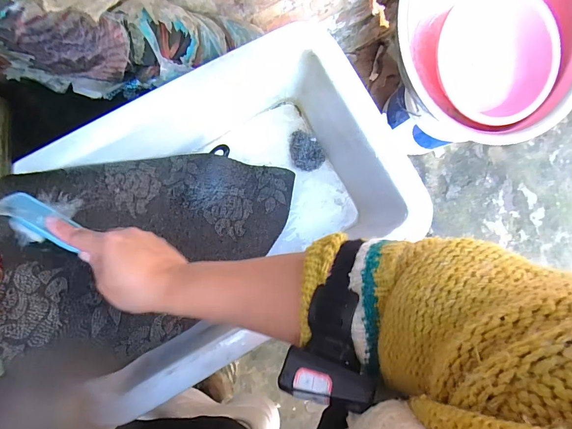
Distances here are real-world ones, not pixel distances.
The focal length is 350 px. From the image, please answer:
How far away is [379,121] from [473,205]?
1.735ft

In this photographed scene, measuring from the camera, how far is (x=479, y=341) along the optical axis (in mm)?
173

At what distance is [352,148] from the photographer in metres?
0.606

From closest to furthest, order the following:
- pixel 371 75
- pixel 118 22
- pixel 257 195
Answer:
pixel 118 22, pixel 257 195, pixel 371 75

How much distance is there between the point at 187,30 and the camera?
1.728 ft

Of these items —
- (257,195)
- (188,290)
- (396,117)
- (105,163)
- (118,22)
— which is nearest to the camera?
(188,290)

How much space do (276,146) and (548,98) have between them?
806mm

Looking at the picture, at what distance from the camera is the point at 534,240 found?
1.446 meters

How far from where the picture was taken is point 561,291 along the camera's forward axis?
0.171 m

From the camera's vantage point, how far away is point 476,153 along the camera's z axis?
4.645ft

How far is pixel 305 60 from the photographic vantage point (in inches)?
22.84

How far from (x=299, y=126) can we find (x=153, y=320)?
1.499ft

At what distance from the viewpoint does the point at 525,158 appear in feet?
4.703

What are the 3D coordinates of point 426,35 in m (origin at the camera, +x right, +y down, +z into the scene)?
(0.393, -0.501, 0.971)

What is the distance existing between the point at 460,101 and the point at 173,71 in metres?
0.783

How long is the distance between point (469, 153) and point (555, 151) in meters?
0.394

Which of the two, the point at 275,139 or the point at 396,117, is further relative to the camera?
the point at 396,117

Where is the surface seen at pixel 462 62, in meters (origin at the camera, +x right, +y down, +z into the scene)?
(0.499, -0.429, 0.983)

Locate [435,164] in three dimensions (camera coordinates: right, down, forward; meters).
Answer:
(0.593, -0.198, 1.383)

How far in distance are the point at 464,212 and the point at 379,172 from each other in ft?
3.235

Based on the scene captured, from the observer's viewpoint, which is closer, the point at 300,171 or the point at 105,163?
the point at 105,163

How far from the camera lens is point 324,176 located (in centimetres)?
69.7
